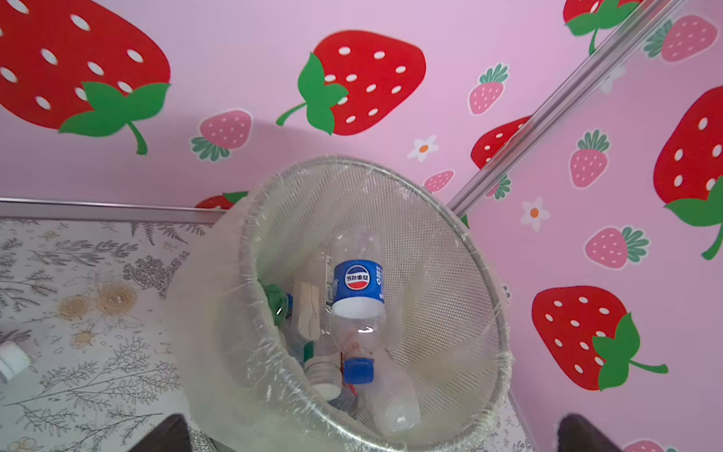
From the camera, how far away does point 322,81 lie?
515 mm

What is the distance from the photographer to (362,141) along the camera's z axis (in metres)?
0.632

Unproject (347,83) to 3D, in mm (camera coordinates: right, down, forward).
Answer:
(-19, -187, 530)

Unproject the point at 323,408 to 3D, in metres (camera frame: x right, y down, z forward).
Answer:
(-0.023, 0.105, 0.237)

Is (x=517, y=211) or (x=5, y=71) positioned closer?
(x=5, y=71)

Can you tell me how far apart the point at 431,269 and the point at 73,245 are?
44.7cm

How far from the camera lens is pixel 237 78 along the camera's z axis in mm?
473

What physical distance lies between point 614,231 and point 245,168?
2.018 feet

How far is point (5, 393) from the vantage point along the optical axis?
39.1 centimetres

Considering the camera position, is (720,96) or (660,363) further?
(660,363)

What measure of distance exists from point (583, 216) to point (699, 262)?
17.7 centimetres

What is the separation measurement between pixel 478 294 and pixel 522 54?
396mm

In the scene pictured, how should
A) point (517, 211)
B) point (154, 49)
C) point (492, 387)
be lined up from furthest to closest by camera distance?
point (517, 211)
point (154, 49)
point (492, 387)

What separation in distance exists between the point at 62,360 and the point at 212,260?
28.0 cm

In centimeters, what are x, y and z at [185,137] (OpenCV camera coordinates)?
(-23.5, -11.1, 51.6)

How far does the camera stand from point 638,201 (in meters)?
0.589

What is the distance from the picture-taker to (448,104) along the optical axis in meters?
0.626

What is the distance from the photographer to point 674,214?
549mm

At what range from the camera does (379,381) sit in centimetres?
41.1

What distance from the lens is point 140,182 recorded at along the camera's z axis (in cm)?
54.9

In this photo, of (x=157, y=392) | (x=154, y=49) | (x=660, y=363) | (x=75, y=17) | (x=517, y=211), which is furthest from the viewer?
(x=517, y=211)

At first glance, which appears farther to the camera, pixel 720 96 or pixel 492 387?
pixel 720 96

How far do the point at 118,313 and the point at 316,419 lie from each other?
360 mm
